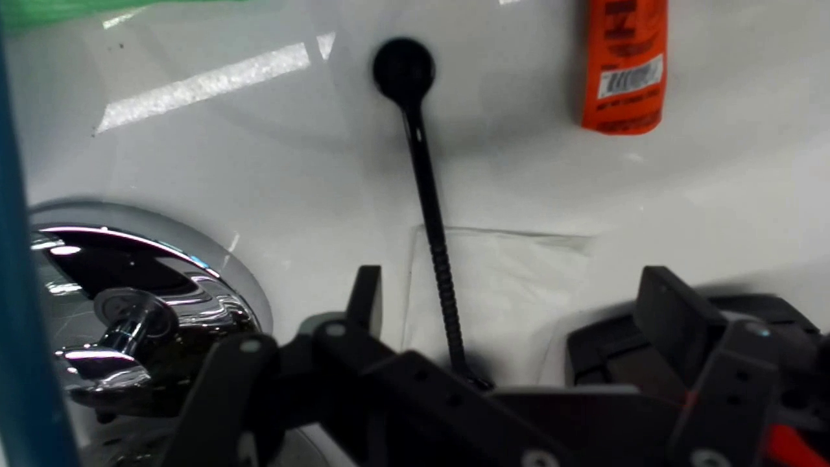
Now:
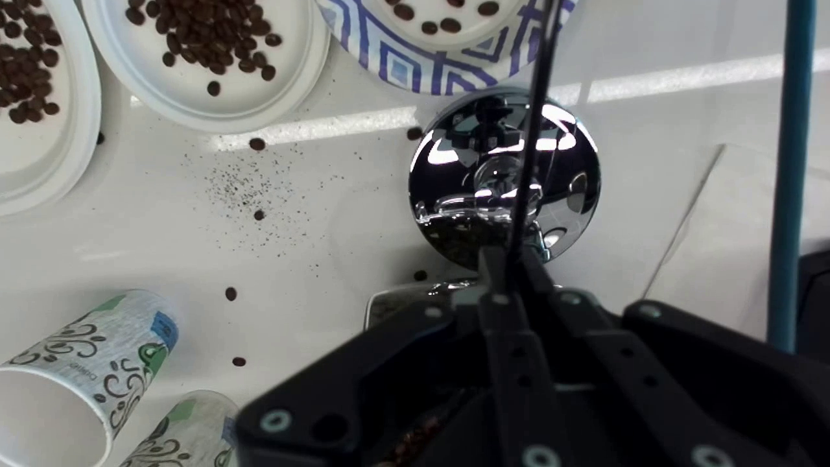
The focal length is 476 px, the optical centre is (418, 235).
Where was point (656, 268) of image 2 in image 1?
hidden
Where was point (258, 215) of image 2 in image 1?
out of view
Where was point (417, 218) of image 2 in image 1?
hidden
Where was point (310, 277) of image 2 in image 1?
out of view
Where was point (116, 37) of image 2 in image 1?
out of view
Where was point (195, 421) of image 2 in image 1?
out of view
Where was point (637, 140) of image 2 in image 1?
[291, 236]
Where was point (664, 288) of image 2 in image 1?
hidden
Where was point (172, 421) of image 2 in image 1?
out of view
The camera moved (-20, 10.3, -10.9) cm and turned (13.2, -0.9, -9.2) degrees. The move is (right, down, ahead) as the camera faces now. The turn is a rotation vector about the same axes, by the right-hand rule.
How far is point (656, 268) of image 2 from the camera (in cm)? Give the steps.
Same point in image 1: hidden, so can't triangulate
Estimated depth: about 35.0 cm
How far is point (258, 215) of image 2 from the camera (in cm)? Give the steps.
Same point in image 1: out of view, so can't triangulate
Estimated depth: about 34.6 cm
